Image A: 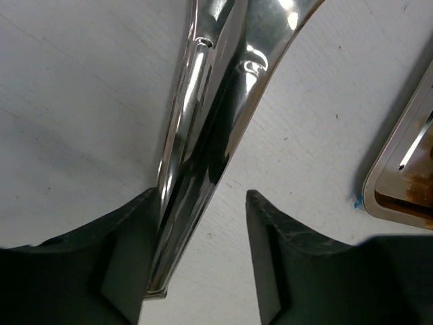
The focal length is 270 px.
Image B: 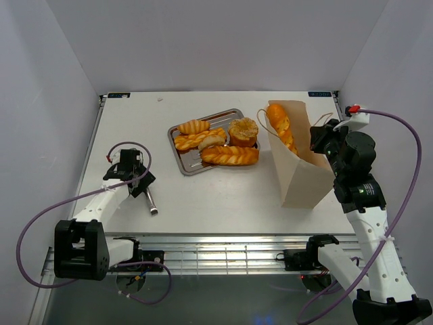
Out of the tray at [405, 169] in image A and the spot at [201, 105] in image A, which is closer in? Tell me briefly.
The spot at [201, 105] in image A is the nearer one.

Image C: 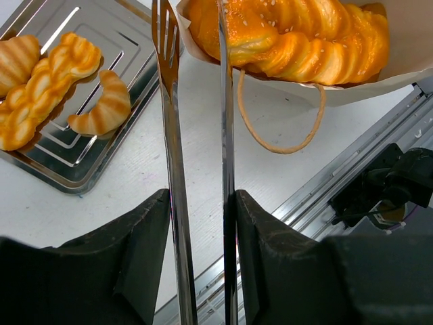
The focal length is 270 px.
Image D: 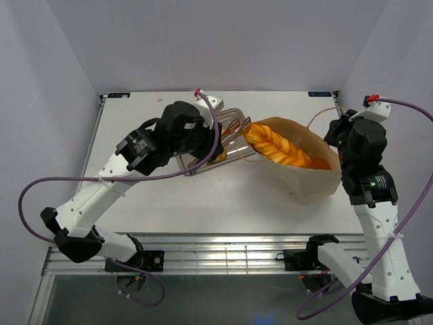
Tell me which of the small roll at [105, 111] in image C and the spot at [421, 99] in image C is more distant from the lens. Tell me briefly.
The spot at [421, 99] in image C is further away.

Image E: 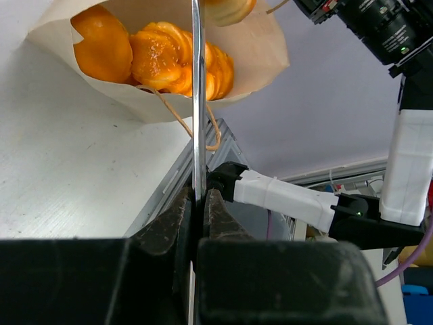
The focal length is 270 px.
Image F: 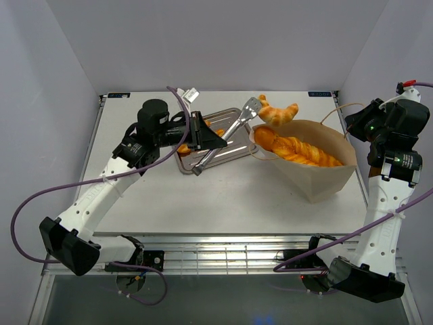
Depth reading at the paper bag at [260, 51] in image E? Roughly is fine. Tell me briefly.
0.41 m or so.

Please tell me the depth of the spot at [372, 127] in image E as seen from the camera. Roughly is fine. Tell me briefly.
0.69 m from the camera.

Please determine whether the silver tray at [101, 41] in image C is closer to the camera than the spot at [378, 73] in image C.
No.

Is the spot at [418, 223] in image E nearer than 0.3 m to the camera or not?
No.

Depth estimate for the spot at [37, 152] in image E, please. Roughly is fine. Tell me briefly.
The camera is 0.40 m from the spot at [37, 152] in image E.

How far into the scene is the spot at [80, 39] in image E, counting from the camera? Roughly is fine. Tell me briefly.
Estimated at 0.23 m.

